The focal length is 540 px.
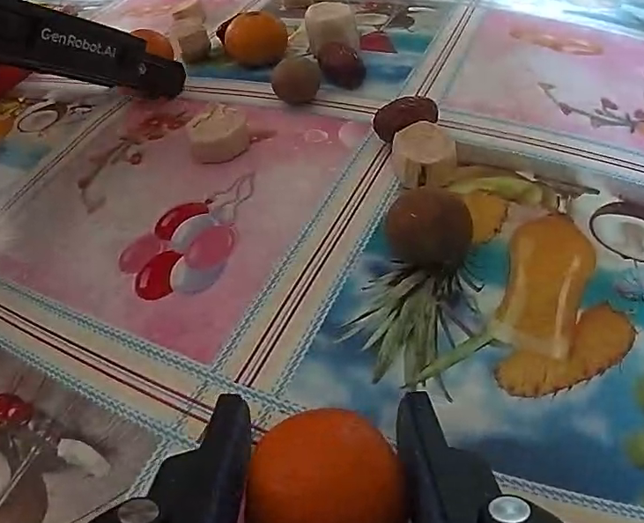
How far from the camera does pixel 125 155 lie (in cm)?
22.5

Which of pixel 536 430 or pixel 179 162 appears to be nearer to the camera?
pixel 536 430

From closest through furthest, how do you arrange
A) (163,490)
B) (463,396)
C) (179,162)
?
(163,490), (463,396), (179,162)

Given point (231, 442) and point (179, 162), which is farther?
point (179, 162)

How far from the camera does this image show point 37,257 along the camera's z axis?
0.185 meters

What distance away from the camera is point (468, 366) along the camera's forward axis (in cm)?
13.7

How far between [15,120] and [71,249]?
5.69 inches

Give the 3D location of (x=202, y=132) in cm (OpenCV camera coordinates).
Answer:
(-4.7, -5.1, 20.8)

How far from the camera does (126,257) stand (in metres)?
0.179

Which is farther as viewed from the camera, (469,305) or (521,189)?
(521,189)

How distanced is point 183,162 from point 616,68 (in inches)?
8.78

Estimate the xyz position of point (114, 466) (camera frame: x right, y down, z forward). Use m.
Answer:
(-0.053, 0.052, 0.125)

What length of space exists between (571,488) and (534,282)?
65 millimetres

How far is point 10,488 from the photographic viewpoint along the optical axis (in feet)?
0.394

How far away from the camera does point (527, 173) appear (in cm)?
19.1

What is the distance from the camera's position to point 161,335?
0.154 meters

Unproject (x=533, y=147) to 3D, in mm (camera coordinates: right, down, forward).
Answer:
(84, -45, 201)

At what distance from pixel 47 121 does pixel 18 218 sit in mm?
85

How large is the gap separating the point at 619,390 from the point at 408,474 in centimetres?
6.9

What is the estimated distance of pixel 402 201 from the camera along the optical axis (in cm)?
16.1

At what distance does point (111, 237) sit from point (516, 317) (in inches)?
5.53

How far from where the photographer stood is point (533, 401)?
0.127m

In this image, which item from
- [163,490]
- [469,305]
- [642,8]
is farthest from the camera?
[642,8]
